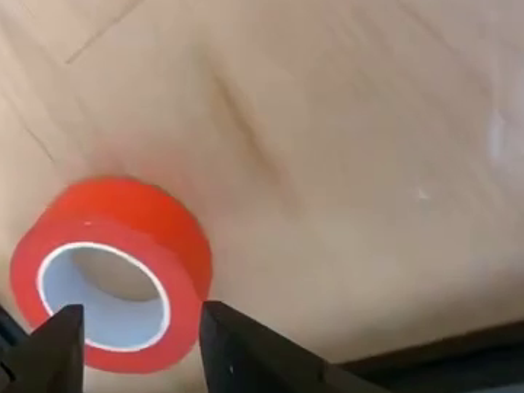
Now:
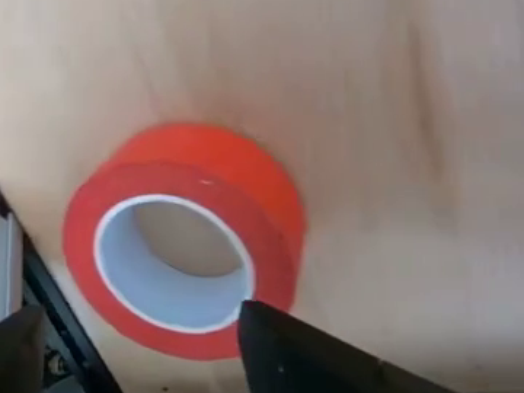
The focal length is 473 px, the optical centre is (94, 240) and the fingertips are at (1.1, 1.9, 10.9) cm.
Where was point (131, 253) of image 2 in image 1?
[73, 292]
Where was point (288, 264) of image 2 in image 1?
[195, 278]
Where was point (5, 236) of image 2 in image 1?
out of view
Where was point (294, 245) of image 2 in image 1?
[199, 259]
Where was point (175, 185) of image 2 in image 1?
[87, 233]
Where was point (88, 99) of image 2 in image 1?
[7, 174]
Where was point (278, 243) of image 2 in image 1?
[180, 264]
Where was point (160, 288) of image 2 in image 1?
[106, 317]
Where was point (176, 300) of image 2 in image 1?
[120, 325]
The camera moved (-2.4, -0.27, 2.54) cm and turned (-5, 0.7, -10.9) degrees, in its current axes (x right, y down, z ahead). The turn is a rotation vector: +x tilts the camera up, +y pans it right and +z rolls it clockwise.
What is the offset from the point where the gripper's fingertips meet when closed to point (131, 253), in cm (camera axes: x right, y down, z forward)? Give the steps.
Match in image 1: (73, 292)
Lens distortion: small
With the camera's turn undone = (73, 292) rotated by (5, -0.7, 10.9) degrees = (62, 245)
Shift in x = 62 − 131 = -69 px
Pixels from centre = 62 − 94 = -32 px
Depth = (focal length × move right − pixels from centre × move ahead) / shift = (473 × (-2.4) − (-32) × 2.54) / (-69) = (-1135.2 − (-81.28)) / (-69) = -1053.92 / (-69) = 15.3 cm
Right of the camera = (x − centre x) × depth / focal length = (131 − 94) × 15.3 / 473 = 1.2 cm
Down from the camera = (y − centre y) × depth / focal length = (253 − 240) × 15.3 / 473 = 0.4 cm
Offset = (right, down, depth) − fingertips = (1.2, 0.4, 15.3) − (1.1, 1.9, 10.9) = (0.1, -1.5, 4.4) cm
Would the fingertips close on that exact spot? no
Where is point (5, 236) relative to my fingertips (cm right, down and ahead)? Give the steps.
Match in image 1: out of view, so can't triangulate
Depth ≈ 16.8 cm
Right of the camera = (x − centre x) × depth / focal length = (5 − 94) × 16.8 / 473 = -3.2 cm
Down from the camera = (y − centre y) × depth / focal length = (236 − 240) × 16.8 / 473 = -0.1 cm
Offset = (right, down, depth) − fingertips = (-3.2, -0.1, 16.8) − (1.1, 1.9, 10.9) = (-4.3, -2.0, 5.9) cm
Would the fingertips close on that exact spot? no
